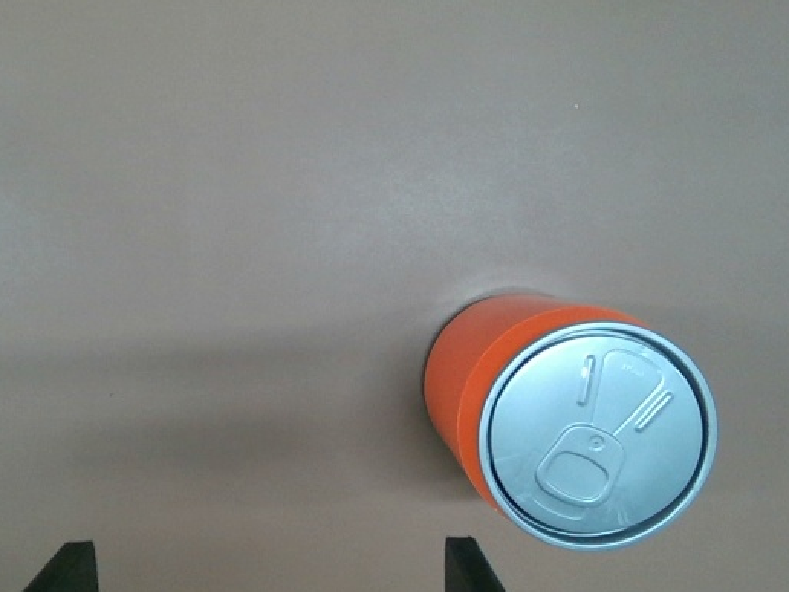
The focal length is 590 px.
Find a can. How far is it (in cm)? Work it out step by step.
Position in the image: (574, 415)
Endpoints: (503, 511), (633, 316)
Size in pixels = √((633 − 503)² + (511 − 316)²) = 234 px
Actual size ≈ 16.5 cm
Distance = focal length × actual size ÷ size in pixels = 590 × 16.5 ÷ 234 = 41.6 cm
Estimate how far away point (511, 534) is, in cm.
63.1
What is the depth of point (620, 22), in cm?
56.2
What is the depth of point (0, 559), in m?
0.663
